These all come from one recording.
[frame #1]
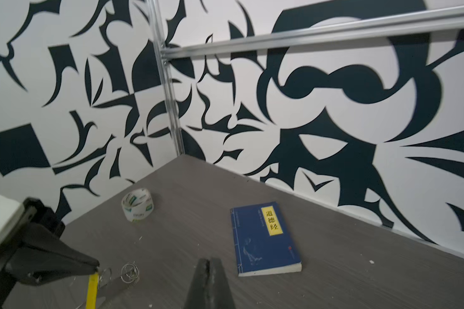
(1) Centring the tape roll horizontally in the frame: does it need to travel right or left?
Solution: right
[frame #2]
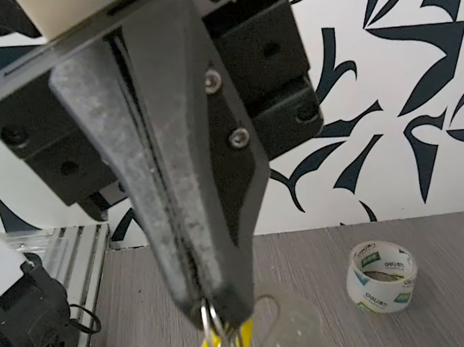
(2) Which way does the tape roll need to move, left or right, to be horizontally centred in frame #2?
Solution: left
